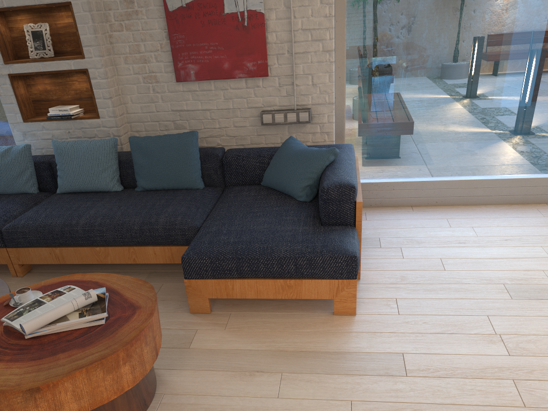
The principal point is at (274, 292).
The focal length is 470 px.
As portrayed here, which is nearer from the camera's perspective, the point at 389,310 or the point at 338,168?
the point at 389,310

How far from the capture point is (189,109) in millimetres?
3856

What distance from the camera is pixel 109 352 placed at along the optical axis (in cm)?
181

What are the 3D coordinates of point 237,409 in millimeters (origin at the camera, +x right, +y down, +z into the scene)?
(-167, 533, 2121)

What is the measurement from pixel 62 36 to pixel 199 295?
2.55 m

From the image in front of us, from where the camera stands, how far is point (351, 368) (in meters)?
2.30

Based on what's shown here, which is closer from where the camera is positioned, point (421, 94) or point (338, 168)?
point (338, 168)

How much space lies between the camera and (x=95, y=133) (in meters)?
3.88

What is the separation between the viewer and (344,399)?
2128mm

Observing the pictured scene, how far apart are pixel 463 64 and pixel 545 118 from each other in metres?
0.78

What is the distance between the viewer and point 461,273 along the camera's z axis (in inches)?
119

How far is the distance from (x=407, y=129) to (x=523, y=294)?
1.74 metres

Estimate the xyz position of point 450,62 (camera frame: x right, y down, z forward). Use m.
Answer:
(1.34, -1.74, 3.53)

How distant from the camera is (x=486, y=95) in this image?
361cm

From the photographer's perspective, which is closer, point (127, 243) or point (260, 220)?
point (260, 220)

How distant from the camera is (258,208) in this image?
3.10 metres

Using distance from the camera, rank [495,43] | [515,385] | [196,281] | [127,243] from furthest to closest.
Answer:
[495,43]
[127,243]
[196,281]
[515,385]

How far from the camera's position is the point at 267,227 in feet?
9.29

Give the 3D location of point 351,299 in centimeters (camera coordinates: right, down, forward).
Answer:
(44, 4, 265)

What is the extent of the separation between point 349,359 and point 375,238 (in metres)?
1.48

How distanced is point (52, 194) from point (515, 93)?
376cm

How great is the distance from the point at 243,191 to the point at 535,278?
2.04 metres

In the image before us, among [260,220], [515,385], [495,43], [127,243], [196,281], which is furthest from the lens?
[495,43]
